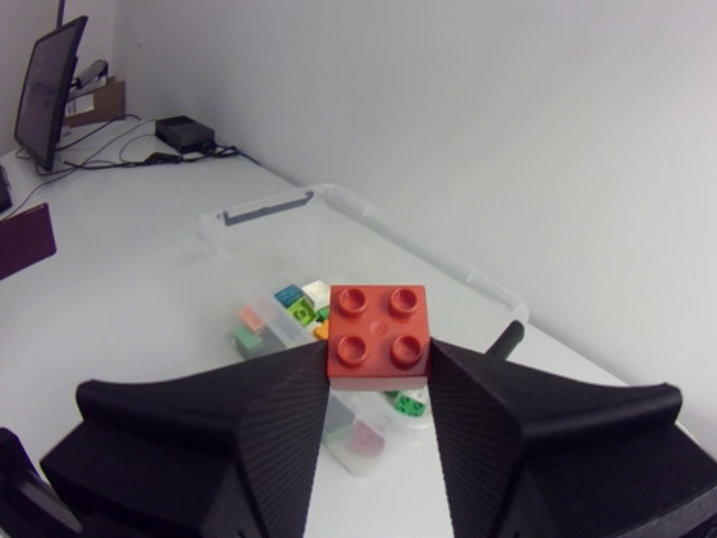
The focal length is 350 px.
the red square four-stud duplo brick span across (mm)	30
